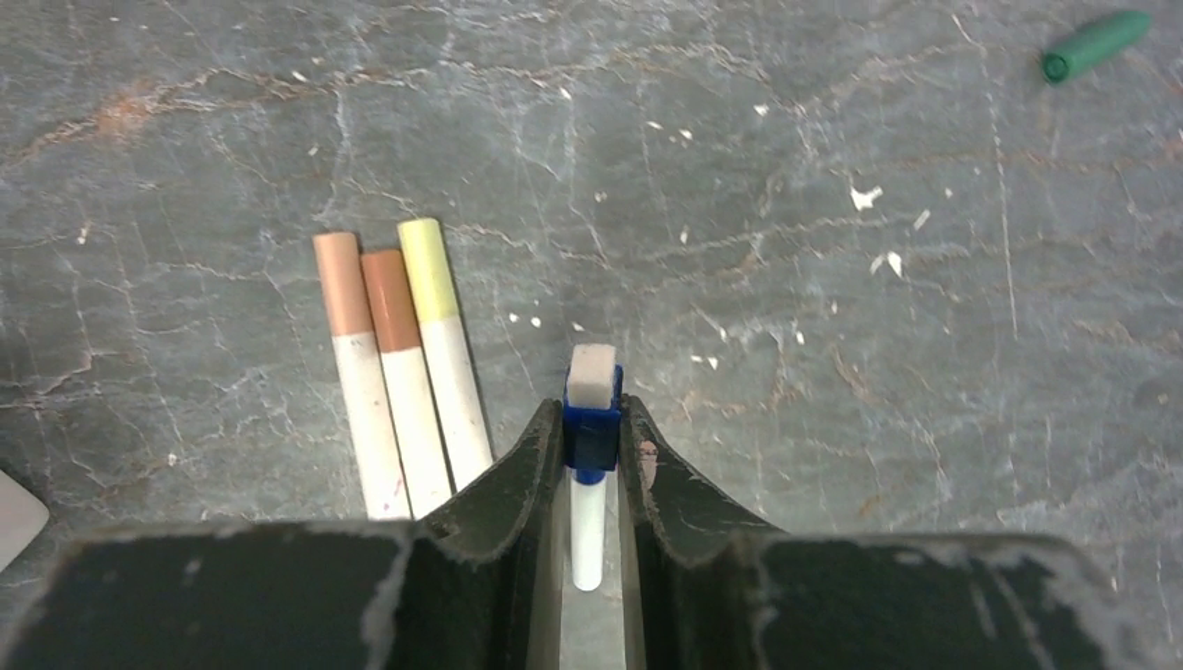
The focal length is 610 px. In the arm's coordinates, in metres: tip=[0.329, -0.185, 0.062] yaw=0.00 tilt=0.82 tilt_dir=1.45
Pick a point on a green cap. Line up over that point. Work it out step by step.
Green cap: at (1115, 31)
Where the gripper would land: (593, 412)
Gap right in the picture ≈ 0.180 m
Gap up in the picture ≈ 0.115 m
Picture right, in the arm's axes = (cos(yaw), sin(yaw)) = (cos(0.00), sin(0.00)) = (1.000, 0.000)
Picture up, in the arm's axes = (-sin(yaw), cos(yaw)) = (0.000, 1.000)
Move = gap right × picture right + gap up × picture up = 0.180 × (1.000, 0.000) + 0.115 × (0.000, 1.000) = (0.180, 0.115) m
Target = tip + move = (0.329, -0.185) + (0.180, 0.115) = (0.509, -0.070) m
Distance to move = √(0.180² + 0.115²) = 0.214 m
Already lined up (within 0.02 m)? 0.214 ≥ 0.02, so no
